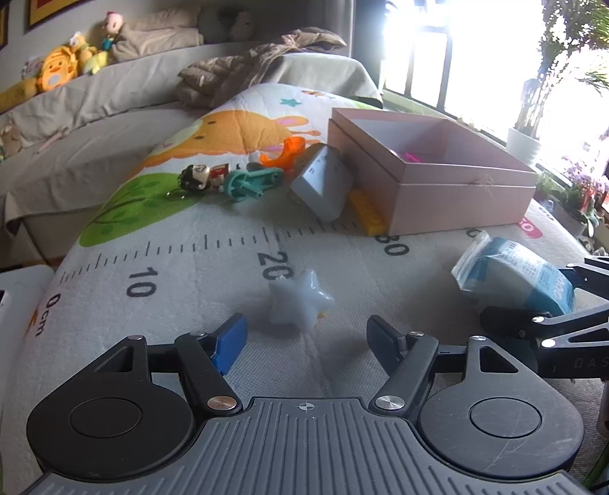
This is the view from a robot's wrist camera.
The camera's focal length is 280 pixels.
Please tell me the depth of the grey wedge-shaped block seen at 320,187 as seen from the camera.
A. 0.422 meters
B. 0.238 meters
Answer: B.
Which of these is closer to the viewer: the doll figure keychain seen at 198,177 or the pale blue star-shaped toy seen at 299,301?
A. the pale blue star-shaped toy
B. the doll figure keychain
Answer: A.
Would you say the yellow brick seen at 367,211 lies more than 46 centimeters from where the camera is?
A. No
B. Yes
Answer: A.
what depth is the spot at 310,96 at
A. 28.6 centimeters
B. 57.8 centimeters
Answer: B.
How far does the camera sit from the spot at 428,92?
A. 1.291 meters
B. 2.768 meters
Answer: B.
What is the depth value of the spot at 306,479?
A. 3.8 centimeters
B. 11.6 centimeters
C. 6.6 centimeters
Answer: A.
